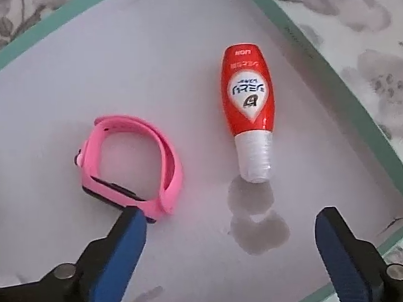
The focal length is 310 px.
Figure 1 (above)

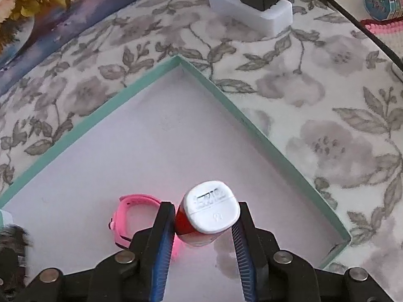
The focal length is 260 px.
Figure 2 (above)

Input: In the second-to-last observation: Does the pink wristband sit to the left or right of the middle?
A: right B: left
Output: B
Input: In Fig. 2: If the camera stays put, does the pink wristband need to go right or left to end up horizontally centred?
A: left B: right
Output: B
